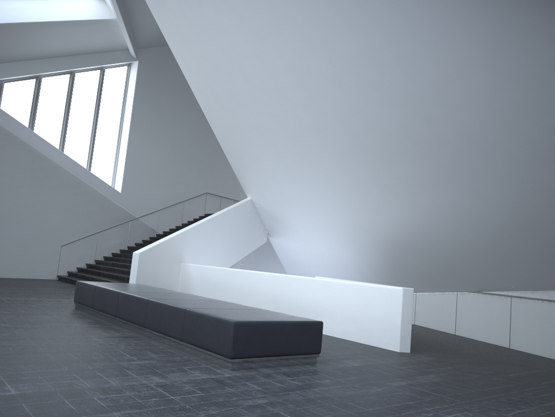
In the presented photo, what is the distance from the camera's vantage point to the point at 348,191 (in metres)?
12.5

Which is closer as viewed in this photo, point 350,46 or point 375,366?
point 375,366

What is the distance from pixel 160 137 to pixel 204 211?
14.8 ft

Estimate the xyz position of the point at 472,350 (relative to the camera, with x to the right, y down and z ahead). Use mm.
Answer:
(3791, 2758, 9352)

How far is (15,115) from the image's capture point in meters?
17.3

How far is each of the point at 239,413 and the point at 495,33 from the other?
5.80 m

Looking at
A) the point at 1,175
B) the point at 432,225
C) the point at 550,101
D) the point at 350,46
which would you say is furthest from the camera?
the point at 1,175

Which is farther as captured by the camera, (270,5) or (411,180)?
(411,180)

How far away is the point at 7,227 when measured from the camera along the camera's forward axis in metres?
16.5

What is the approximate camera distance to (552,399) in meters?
5.68

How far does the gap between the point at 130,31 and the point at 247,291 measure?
12633mm

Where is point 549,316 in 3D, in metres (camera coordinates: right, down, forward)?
(5.33, 2.11, 9.41)

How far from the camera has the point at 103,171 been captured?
20328 mm

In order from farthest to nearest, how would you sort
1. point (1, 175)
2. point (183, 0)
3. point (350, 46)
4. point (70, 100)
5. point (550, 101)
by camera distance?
point (70, 100) > point (1, 175) > point (183, 0) > point (350, 46) > point (550, 101)

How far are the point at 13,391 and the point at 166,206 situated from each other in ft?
61.4

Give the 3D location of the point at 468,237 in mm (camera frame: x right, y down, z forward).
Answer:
(4030, 602, 10167)

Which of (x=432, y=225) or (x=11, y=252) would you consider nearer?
(x=432, y=225)

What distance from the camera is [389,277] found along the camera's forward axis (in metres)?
14.3

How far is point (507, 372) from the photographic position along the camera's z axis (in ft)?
23.8

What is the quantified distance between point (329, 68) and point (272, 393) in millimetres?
6742

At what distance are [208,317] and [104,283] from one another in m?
4.67

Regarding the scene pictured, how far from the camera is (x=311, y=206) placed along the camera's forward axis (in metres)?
14.7

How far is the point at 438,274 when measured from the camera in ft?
39.8
